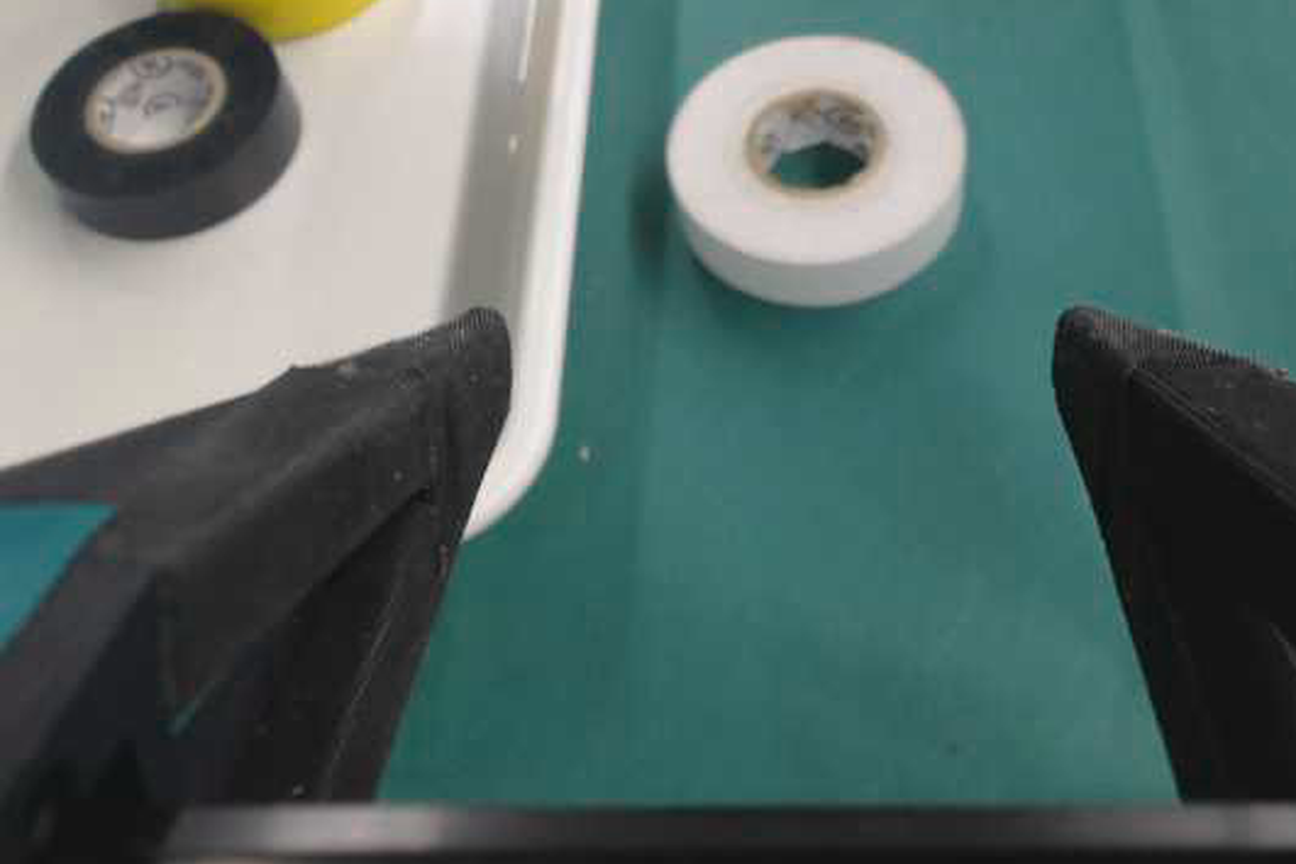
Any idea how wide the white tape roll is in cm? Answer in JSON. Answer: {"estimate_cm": 7.3}
